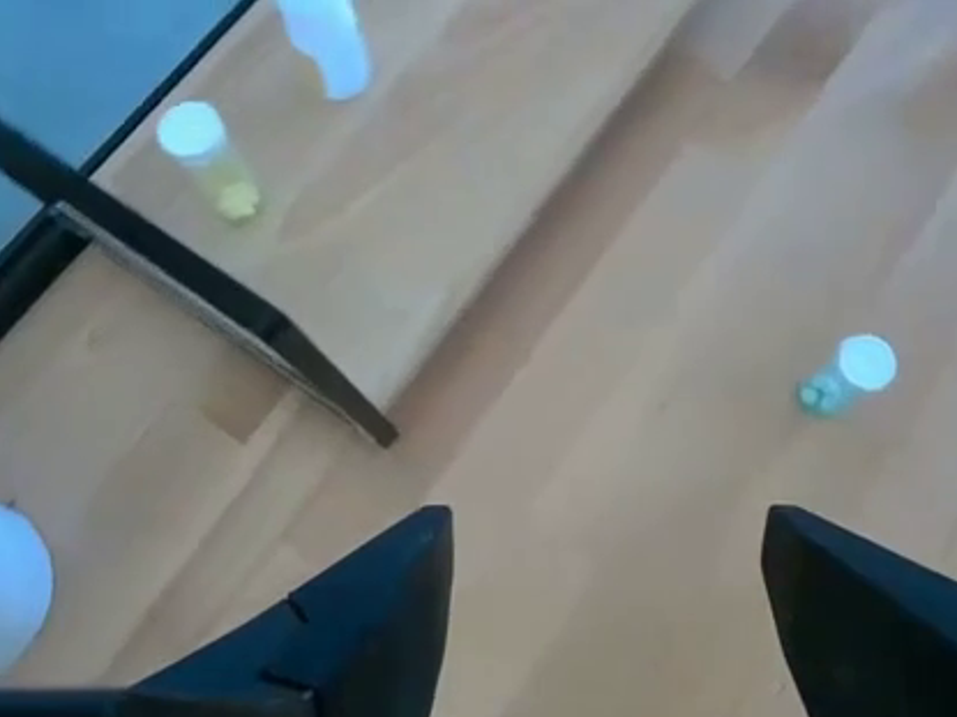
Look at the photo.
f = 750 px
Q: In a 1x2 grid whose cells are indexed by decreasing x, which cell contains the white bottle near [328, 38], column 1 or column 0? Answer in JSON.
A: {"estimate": "column 1"}
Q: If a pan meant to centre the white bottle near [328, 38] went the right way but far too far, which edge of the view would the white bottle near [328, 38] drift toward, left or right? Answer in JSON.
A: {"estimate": "right"}
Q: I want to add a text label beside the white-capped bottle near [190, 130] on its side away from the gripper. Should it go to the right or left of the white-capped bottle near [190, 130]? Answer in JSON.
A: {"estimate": "left"}
